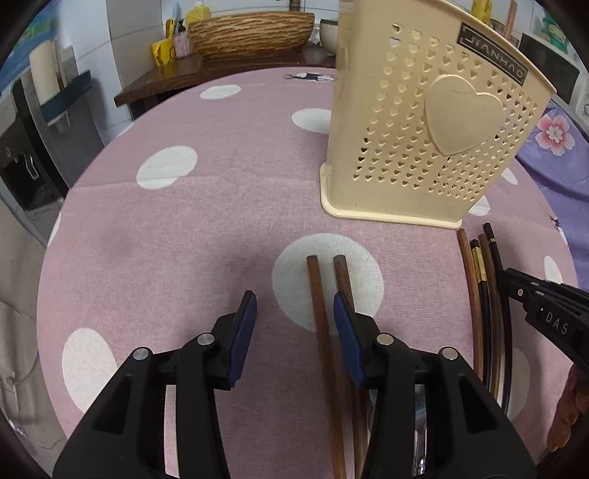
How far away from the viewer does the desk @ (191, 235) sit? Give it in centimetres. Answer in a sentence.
As far as I can tell, the desk @ (191, 235) is 15.1 centimeters from the camera.
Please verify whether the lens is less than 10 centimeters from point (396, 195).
No
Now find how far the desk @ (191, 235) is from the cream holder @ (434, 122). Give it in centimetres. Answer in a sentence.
The cream holder @ (434, 122) and the desk @ (191, 235) sit about 17.0 centimeters from each other.
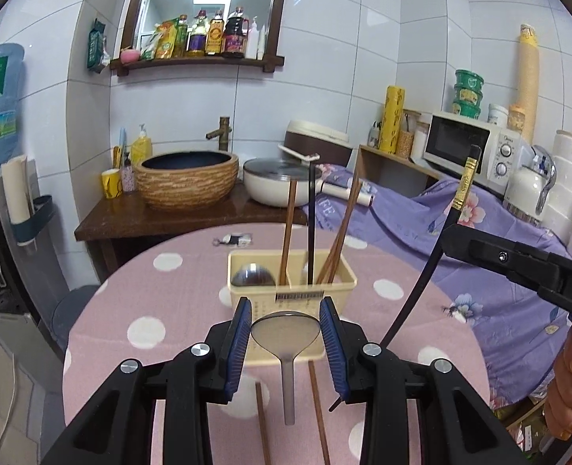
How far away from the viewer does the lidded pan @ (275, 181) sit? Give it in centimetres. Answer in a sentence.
As far as I can tell, the lidded pan @ (275, 181) is 75.1 centimeters from the camera.
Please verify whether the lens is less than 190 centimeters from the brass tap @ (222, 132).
Yes
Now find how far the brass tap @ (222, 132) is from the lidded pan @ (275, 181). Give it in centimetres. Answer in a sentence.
The lidded pan @ (275, 181) and the brass tap @ (222, 132) sit about 39.1 centimeters from each other.
